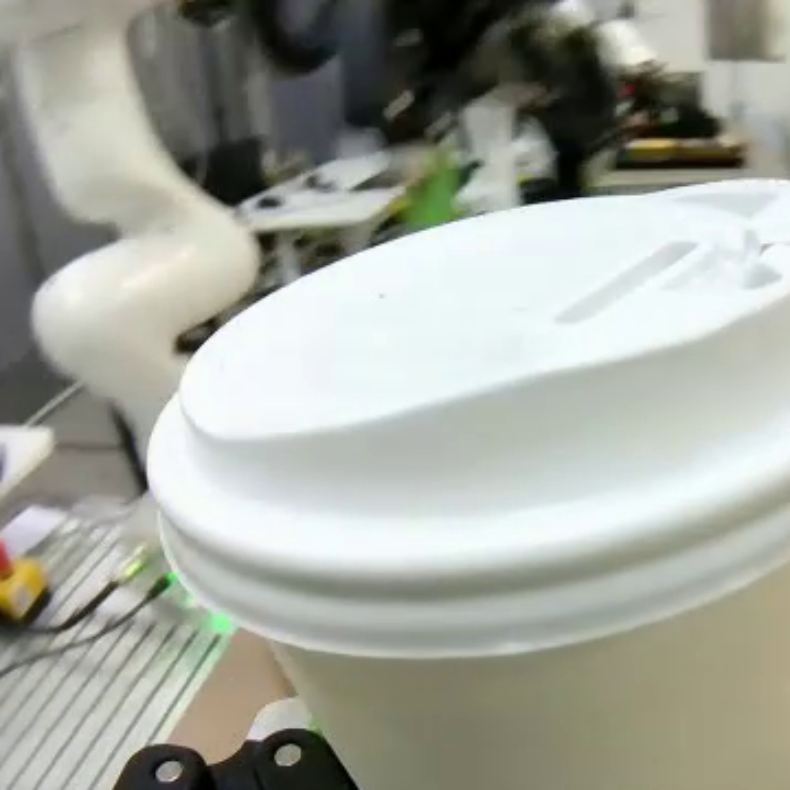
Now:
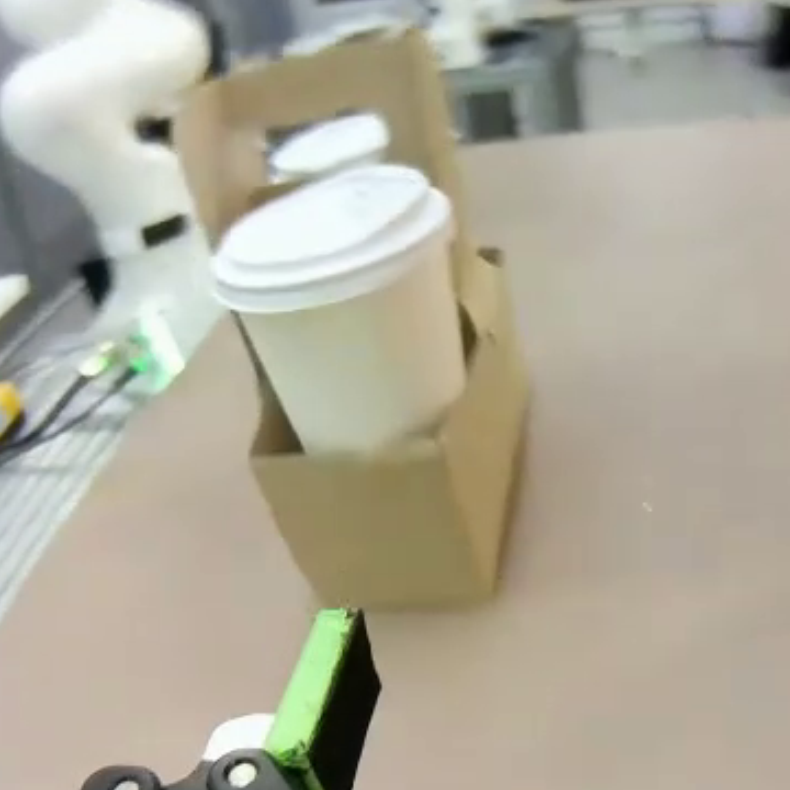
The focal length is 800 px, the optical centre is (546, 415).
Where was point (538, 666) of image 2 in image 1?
out of view
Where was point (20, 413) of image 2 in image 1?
[45, 592]
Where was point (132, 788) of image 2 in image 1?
on the gripper
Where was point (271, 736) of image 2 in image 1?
on the gripper
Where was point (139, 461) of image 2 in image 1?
hidden
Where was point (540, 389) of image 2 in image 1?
hidden
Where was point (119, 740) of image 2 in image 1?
out of view
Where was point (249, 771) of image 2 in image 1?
on the gripper
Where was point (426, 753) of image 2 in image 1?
out of view
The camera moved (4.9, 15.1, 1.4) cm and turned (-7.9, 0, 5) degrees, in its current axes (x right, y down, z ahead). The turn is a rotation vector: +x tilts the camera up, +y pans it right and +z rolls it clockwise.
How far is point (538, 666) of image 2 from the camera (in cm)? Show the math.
Same point in image 1: out of view, so can't triangulate
Estimated depth ≈ 31.0 cm
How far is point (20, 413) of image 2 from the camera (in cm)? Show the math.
Same point in image 1: (45, 592)
Lens distortion: too large to triangulate
Estimated depth ≈ 82.6 cm
